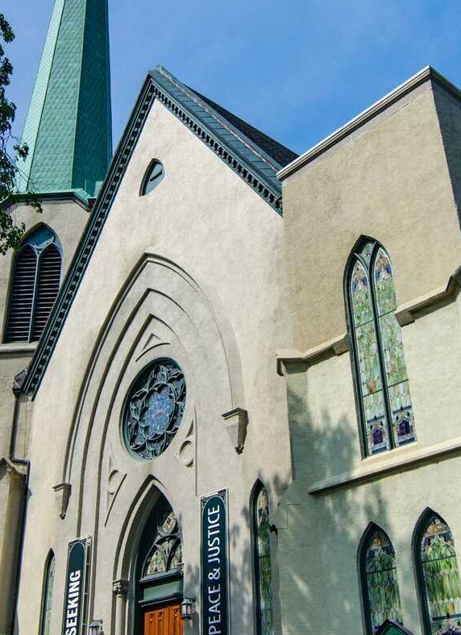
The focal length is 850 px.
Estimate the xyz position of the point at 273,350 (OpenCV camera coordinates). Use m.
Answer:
(0.71, 0.55, 14.10)

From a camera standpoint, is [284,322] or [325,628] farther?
[284,322]

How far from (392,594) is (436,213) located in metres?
5.13

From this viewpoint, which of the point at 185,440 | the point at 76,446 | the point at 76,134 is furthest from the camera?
the point at 76,134

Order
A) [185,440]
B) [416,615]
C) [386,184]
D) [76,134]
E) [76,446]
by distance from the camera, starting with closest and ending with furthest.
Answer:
1. [416,615]
2. [386,184]
3. [185,440]
4. [76,446]
5. [76,134]

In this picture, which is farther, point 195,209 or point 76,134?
point 76,134

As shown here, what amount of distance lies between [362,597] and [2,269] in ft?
49.8

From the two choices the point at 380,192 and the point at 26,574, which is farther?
the point at 26,574

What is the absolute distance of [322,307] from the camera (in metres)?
13.2

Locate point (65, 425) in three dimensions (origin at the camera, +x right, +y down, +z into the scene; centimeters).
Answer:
(-362, 237, 1855)

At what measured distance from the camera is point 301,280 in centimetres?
1366

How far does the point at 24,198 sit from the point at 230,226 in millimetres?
3870

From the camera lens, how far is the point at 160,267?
1785cm

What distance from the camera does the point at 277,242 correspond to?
48.9 feet

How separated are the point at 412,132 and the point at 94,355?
897 cm

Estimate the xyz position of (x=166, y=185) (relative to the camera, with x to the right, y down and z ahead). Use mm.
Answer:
(-1399, -2870, 18508)

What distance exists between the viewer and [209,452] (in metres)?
14.7

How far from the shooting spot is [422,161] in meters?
12.4

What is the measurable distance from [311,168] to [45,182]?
12961 millimetres

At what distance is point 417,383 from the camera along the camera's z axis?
37.0 ft

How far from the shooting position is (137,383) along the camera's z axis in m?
17.6

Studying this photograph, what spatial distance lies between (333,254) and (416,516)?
4443 millimetres

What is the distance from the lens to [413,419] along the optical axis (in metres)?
11.2
